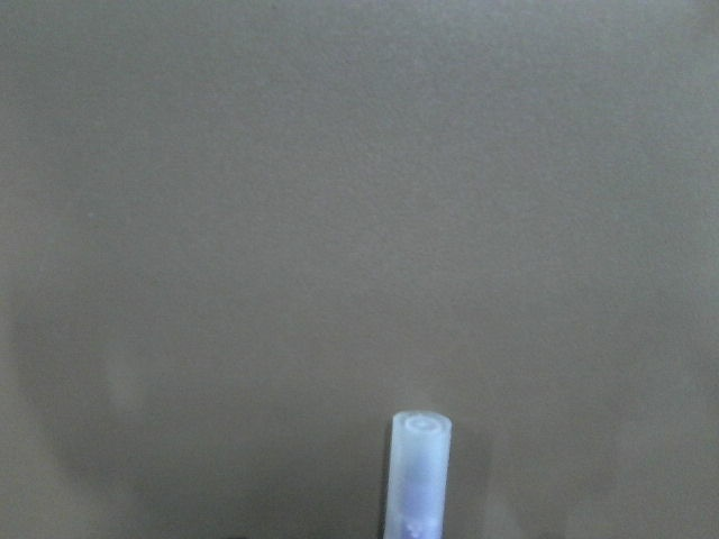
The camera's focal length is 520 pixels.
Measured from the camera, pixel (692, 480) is 14.7 centimetres away.
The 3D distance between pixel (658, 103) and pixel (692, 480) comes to 10.5 centimetres.
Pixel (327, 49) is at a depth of 13.2 centimetres.
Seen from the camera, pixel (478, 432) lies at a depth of 14.5 centimetres.
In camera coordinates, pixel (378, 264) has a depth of 13.9 centimetres.
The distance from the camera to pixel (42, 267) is 13.9 centimetres.
